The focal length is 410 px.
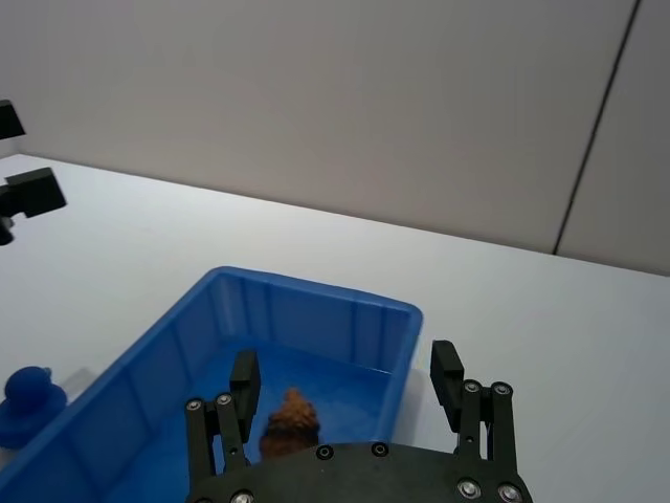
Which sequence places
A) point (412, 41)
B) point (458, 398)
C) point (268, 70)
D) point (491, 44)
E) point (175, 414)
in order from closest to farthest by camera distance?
1. point (458, 398)
2. point (175, 414)
3. point (491, 44)
4. point (412, 41)
5. point (268, 70)

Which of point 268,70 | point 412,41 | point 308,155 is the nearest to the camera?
point 412,41

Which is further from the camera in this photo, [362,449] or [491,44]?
[491,44]

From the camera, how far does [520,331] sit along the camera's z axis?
383 millimetres

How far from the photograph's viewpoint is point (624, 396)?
32.1 centimetres

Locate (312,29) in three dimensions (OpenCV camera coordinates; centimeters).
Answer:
(-2.5, -25.8, 47.6)

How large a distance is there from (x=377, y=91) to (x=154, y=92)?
33.1 cm

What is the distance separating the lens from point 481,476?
0.10 m

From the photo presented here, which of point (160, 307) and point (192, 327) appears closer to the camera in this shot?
point (192, 327)

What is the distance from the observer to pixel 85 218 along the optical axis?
1.841 ft

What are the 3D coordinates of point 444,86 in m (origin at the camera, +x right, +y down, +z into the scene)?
(0.121, -0.182, 0.450)

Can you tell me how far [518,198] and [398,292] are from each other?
185 millimetres

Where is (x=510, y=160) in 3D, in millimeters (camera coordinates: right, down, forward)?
(197, -102, 459)

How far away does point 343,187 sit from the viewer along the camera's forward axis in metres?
0.56

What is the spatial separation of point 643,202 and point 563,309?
0.14 meters

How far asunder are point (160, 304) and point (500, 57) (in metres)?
0.43

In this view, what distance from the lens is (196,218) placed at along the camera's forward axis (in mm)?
564

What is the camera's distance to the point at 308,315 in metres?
0.33

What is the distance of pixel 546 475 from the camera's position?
10.66 inches

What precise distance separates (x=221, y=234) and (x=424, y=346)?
297 mm

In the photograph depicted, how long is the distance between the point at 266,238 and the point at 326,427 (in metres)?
0.28

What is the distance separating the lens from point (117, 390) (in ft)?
0.83

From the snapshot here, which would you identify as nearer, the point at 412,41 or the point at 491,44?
the point at 491,44
